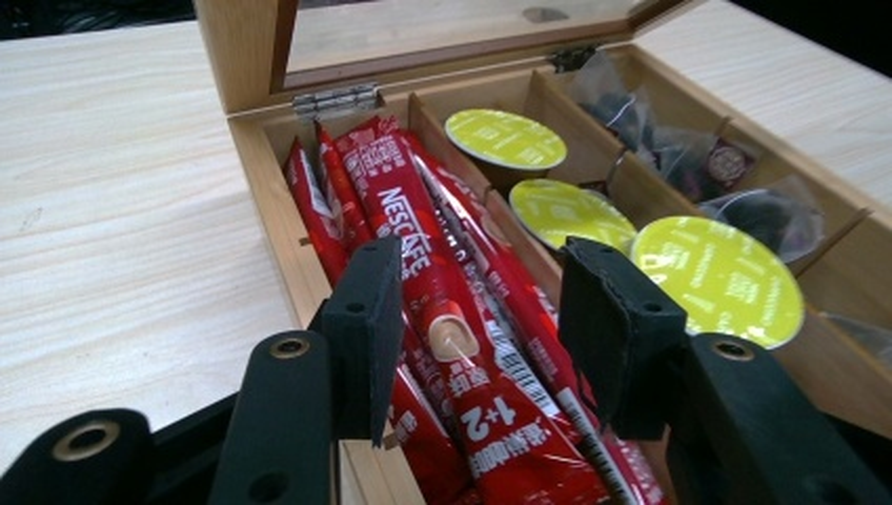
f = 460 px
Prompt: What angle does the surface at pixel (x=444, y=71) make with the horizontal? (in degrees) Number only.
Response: 88

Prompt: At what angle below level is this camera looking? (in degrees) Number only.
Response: 49

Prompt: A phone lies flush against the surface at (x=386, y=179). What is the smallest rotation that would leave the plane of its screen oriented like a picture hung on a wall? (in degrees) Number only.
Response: 68

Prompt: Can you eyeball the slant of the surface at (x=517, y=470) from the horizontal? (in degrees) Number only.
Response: 18

